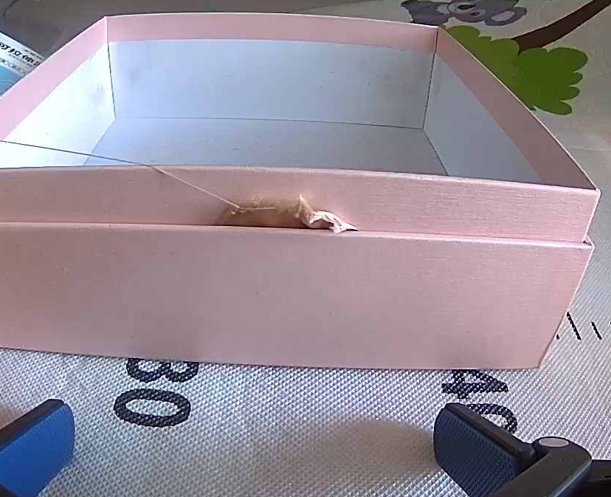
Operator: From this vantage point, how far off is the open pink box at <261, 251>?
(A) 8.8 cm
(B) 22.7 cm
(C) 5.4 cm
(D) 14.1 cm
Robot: (D) 14.1 cm
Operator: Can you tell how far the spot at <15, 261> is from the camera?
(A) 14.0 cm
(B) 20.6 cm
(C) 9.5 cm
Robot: (A) 14.0 cm
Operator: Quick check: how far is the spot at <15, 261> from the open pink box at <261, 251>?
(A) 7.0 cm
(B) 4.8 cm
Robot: (A) 7.0 cm
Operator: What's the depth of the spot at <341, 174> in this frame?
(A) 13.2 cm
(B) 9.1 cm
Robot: (A) 13.2 cm
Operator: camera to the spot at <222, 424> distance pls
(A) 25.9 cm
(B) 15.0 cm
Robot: (B) 15.0 cm
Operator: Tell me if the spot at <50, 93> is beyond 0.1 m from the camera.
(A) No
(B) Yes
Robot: (B) Yes
